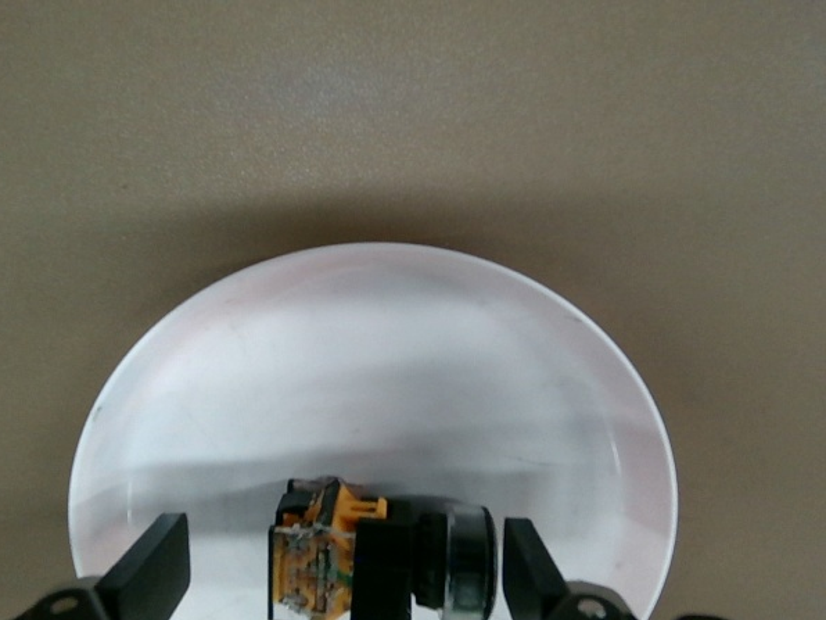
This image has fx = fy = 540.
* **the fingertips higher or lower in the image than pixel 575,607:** Higher.
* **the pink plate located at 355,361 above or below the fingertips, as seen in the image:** Above.
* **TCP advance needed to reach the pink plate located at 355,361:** 0.8 centimetres.
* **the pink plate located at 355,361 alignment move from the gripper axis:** 0.2 centimetres right, 5.1 centimetres up.
